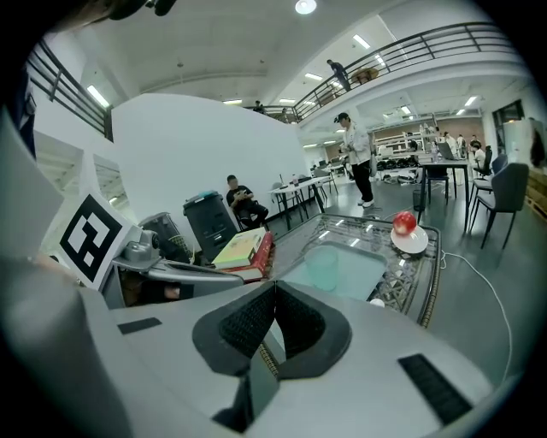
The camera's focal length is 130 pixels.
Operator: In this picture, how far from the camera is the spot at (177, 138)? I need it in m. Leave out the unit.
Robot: 1.82
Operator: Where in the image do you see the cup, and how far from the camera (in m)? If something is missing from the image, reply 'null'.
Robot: (322, 265), 0.27 meters
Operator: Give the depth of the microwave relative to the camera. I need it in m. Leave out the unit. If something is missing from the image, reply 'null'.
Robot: null
